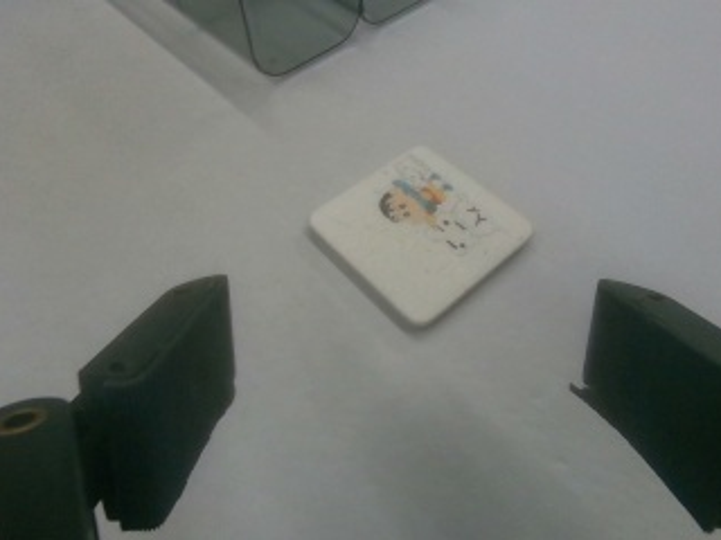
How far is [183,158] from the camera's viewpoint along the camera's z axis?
19.5cm

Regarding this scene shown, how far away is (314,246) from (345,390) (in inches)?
2.09

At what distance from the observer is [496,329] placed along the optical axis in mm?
153

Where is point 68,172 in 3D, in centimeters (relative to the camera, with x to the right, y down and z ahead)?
(-11.5, -3.9, 19.3)

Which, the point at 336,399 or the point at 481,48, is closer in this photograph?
the point at 336,399

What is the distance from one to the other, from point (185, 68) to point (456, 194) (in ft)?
0.466

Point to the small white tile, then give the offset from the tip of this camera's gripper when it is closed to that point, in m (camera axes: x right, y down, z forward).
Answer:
[422,232], offset (0.012, -0.019, 0.057)

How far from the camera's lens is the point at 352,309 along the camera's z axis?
0.518 feet

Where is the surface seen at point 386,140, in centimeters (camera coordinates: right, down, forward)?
(1.1, -5.3, 20.0)

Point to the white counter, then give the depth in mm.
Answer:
(57, 203), 184 mm

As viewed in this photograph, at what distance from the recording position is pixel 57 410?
6.1 cm

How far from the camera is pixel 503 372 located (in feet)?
0.479

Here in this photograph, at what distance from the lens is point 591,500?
127 mm

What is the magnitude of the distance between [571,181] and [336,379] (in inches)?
4.63

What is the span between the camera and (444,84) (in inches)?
8.61

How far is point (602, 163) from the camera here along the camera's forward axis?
0.192m

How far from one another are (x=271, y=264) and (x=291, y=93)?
91mm

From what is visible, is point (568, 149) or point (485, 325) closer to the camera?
point (485, 325)

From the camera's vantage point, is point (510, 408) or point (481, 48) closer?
point (510, 408)
